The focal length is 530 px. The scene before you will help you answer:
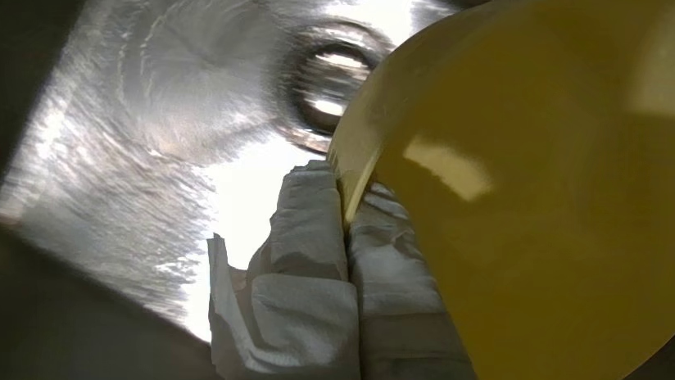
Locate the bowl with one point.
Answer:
(579, 198)

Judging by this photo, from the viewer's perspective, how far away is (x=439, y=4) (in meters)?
0.466

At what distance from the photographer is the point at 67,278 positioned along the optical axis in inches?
18.49

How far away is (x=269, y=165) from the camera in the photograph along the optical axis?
18.91 inches

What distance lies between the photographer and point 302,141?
0.477 m

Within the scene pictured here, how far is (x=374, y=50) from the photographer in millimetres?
473
